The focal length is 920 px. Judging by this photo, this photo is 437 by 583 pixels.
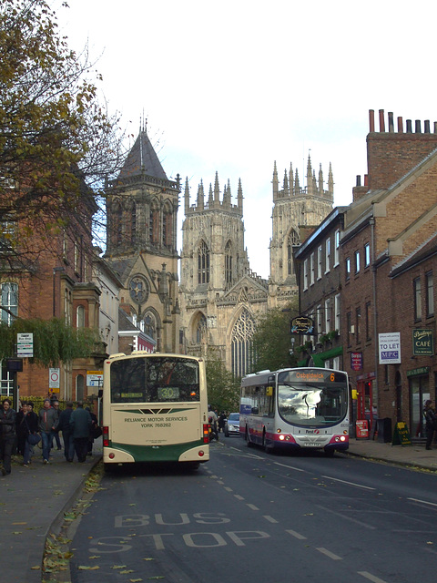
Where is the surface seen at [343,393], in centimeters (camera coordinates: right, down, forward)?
(386, 315, 2819)

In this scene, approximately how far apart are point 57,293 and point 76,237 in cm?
2540

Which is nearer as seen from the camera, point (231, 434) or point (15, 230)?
point (15, 230)

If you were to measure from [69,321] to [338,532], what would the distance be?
34.5 metres

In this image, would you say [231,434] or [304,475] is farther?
[231,434]

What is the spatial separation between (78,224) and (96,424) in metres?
8.78

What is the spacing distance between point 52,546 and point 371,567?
3656 millimetres

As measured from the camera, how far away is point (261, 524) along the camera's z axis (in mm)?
11797

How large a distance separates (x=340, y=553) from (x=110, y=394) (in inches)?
449

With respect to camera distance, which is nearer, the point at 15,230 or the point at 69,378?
the point at 15,230

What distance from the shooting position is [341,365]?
145 ft

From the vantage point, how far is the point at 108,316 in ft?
210

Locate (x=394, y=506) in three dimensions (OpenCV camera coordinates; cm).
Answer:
(267, 324, 1385)

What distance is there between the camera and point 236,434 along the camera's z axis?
58.8 meters

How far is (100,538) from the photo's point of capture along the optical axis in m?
10.9

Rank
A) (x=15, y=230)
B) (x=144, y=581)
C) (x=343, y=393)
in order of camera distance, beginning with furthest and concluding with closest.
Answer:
(x=343, y=393) > (x=15, y=230) > (x=144, y=581)

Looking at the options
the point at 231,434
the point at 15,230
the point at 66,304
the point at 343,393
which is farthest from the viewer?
the point at 231,434

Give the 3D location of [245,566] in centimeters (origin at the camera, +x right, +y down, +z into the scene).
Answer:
(26, 266, 887)

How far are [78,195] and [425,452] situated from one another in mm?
15373

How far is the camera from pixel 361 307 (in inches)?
1578

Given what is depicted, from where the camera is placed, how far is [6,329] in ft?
91.3

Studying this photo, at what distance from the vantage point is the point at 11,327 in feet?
95.2

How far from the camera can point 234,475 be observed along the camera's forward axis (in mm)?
20594
